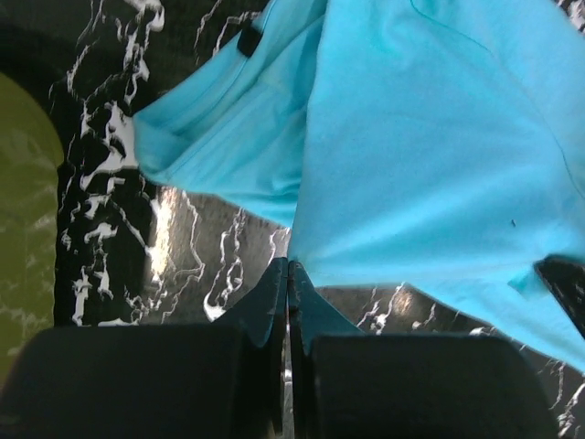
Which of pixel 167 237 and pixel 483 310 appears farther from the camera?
pixel 483 310

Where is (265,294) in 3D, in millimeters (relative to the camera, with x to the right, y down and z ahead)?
(-8, 20, 101)

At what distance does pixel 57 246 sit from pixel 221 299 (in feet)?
0.39

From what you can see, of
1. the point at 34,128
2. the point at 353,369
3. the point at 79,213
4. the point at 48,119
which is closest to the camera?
the point at 353,369

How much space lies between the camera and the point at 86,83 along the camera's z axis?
0.21 meters

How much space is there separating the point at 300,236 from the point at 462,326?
21.2cm

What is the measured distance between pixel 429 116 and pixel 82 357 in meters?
0.21

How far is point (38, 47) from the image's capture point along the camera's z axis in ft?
0.65

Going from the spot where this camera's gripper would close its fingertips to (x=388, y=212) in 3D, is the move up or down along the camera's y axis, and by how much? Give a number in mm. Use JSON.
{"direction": "up", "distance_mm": 25}

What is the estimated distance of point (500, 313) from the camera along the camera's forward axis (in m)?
0.28

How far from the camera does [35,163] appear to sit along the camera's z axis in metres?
0.18

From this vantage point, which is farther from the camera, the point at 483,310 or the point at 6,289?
the point at 483,310

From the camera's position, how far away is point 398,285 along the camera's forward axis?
27.6 centimetres

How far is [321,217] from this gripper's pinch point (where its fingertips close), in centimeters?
3.1

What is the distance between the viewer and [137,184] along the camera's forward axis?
0.23 meters

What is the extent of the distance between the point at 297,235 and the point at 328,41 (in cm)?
11.1

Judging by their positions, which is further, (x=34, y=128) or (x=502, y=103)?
(x=502, y=103)

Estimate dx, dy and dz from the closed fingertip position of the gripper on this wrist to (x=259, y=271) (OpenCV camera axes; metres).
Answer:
(-0.023, 0.016, 0.111)

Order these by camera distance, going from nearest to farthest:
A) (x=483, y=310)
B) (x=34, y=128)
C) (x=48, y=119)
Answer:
(x=34, y=128) < (x=48, y=119) < (x=483, y=310)

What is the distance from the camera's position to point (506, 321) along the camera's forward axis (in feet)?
0.94

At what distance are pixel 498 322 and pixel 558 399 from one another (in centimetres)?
13.2

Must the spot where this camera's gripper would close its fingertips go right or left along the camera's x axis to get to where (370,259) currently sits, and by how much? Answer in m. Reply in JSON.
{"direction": "right", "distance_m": 0.041}

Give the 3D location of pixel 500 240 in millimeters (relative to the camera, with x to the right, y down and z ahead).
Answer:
(115, 10, 196)

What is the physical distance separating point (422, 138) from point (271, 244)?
12.1 cm

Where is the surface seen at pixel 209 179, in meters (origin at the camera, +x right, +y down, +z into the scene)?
(-0.050, -0.026, 0.213)

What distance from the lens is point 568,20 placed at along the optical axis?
210 millimetres

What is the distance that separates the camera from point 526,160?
203 mm
